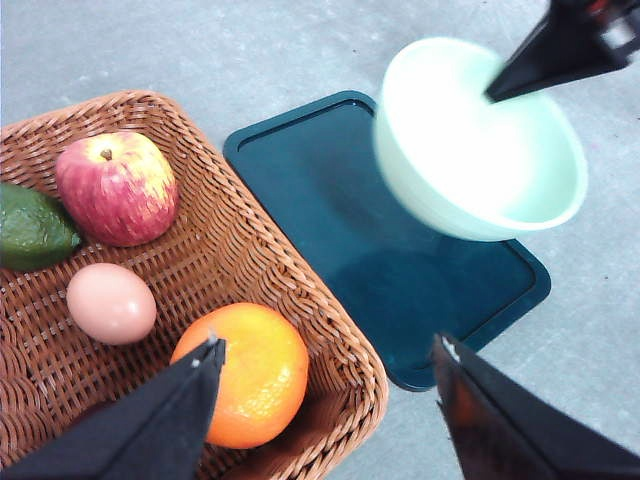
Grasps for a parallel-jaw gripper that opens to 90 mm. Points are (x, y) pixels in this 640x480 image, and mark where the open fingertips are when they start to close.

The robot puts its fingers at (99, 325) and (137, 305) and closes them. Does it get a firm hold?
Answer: No

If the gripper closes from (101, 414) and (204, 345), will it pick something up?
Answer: No

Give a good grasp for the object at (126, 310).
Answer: [[65, 343], [167, 289]]

